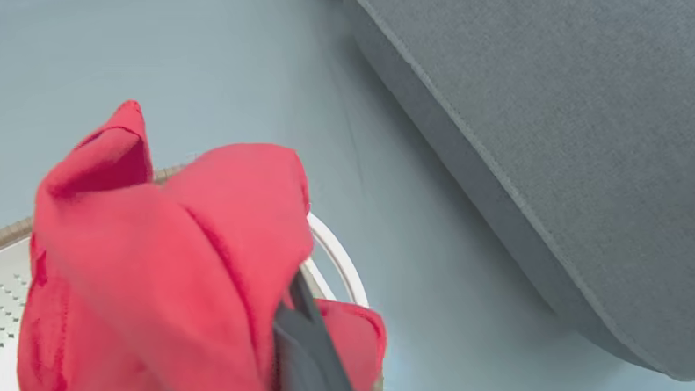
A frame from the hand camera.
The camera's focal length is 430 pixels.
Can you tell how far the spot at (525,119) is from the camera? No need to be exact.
Roughly 40 cm
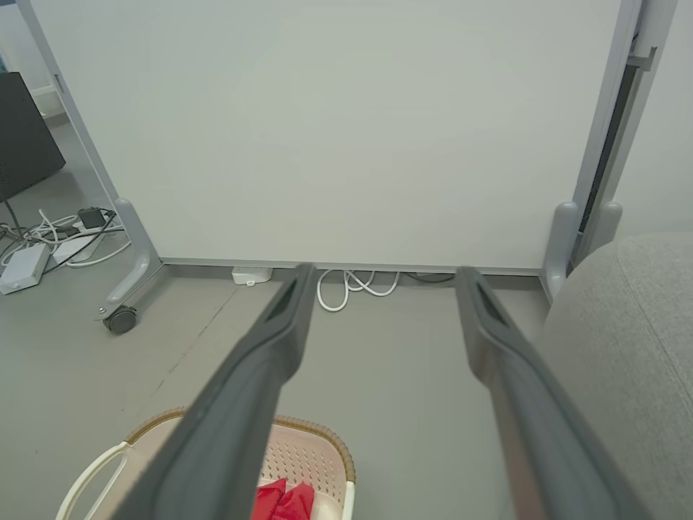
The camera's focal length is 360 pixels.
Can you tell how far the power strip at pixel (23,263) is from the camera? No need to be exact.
Roughly 110 cm
